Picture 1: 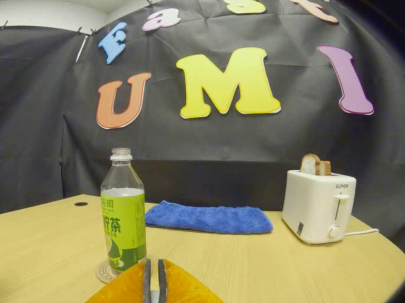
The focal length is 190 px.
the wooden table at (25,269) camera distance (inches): 6
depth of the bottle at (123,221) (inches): 8
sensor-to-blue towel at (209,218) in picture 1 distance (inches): 19
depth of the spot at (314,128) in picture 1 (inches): 21
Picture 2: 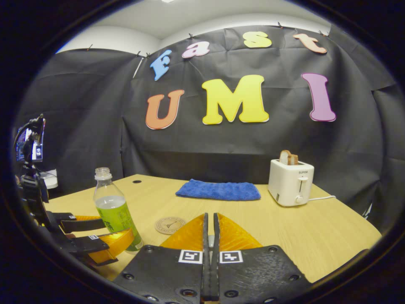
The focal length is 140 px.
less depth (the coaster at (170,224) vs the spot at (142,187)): coaster at (170,224)
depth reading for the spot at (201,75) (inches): 29
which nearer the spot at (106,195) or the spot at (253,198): spot at (106,195)
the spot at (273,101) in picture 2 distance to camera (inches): 22
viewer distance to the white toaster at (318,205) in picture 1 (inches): 13
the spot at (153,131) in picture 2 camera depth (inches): 34
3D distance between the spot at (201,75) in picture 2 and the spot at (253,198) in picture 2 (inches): 33
